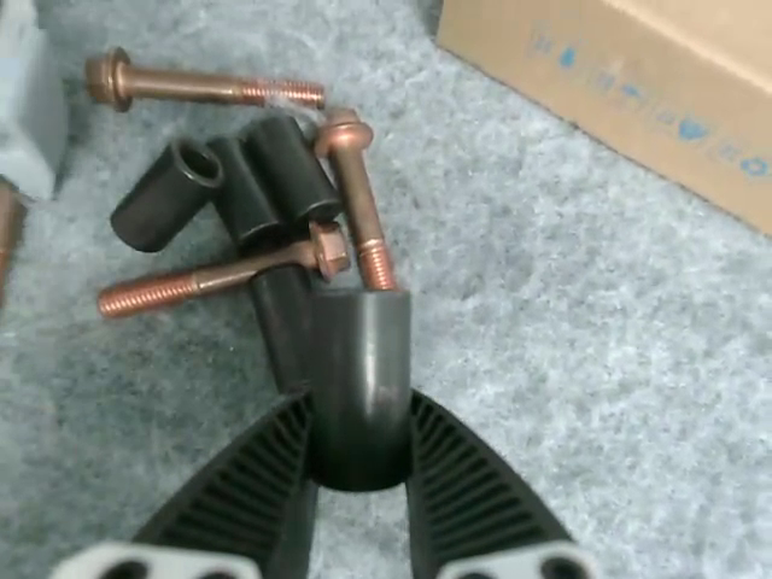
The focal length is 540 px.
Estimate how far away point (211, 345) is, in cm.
16.3
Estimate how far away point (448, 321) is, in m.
0.17
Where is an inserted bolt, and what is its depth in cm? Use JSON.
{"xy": [326, 253], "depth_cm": 16.0}
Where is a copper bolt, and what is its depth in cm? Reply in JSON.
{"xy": [116, 81], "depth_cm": 17.2}
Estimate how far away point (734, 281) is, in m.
0.18
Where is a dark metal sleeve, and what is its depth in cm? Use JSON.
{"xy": [186, 175], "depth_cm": 14.7}
